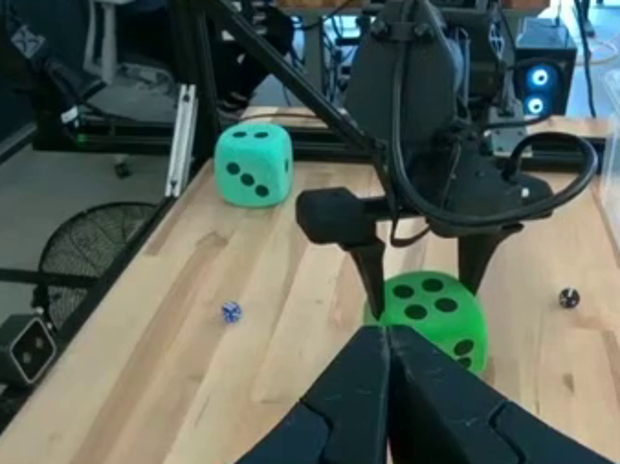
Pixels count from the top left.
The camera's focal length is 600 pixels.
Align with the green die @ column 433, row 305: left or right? right
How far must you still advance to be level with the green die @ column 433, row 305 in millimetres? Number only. 315
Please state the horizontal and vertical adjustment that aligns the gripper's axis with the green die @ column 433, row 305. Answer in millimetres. 61 to the right, then 141 down
